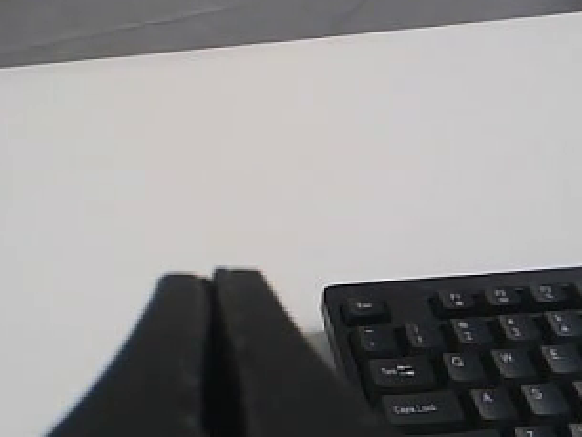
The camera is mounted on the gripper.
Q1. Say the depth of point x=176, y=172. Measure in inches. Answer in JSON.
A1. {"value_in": 20.2}

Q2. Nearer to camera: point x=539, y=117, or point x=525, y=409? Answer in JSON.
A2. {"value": "point x=525, y=409"}

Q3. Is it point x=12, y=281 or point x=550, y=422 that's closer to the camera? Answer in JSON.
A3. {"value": "point x=550, y=422"}

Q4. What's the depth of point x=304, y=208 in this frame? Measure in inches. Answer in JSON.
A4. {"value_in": 19.2}

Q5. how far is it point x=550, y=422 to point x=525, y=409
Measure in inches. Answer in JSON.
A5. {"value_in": 0.3}

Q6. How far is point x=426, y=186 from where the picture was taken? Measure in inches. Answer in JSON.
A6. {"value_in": 19.8}

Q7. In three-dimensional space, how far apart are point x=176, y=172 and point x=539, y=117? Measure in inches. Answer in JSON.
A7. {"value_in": 8.4}

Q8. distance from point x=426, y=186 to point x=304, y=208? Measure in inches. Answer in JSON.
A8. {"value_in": 2.6}

